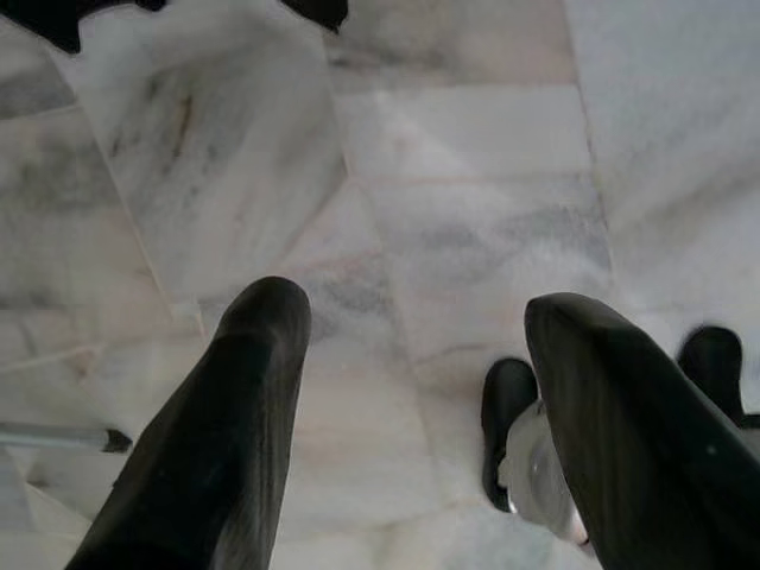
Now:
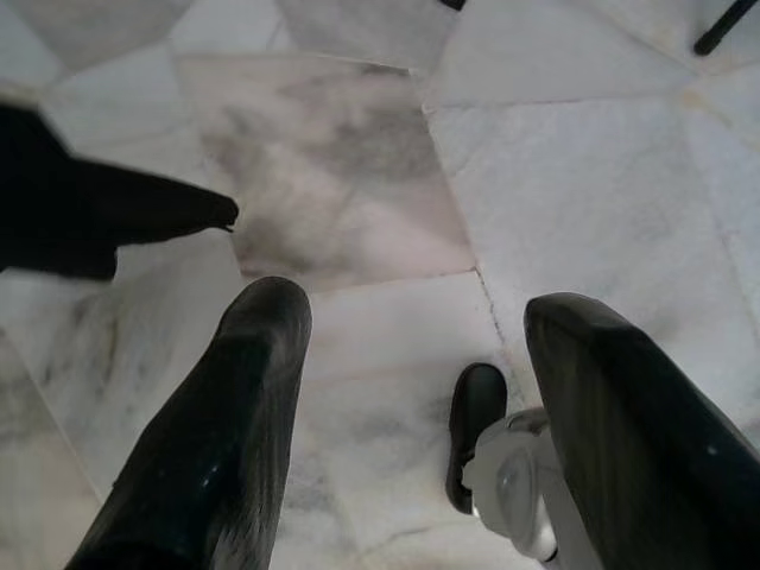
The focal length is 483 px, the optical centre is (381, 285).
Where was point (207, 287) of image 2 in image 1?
[288, 73]
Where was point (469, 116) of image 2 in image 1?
out of view
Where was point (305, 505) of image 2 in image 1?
[362, 307]
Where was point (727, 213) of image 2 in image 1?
out of view
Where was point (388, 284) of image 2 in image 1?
[482, 88]
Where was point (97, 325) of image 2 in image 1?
[171, 101]
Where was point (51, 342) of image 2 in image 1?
[122, 113]
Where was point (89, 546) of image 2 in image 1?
on the gripper
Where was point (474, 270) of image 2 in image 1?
[576, 83]
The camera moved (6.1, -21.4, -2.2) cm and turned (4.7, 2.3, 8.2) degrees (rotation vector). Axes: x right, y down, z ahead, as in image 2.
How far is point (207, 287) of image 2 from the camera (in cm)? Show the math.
In image 1: (288, 73)
Lens distortion: small
With the camera's turn undone = (288, 73) rotated by (-4.7, -2.3, -8.2) degrees = (245, 133)
Shift in y = 133 - 287 = -154 px
Pixels from centre = 133 - 285 = -152 px
Depth = (focal length * move down - pixels from centre * move ahead) / shift = (483 * (-21.4) - (-152) * (-2.2)) / (-154) = (-10336.2 - 334.4) / (-154) = -10670.6 / (-154) = 69.3 cm
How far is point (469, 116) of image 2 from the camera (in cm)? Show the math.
In image 1: out of view, so can't triangulate
Estimated depth: about 67.0 cm
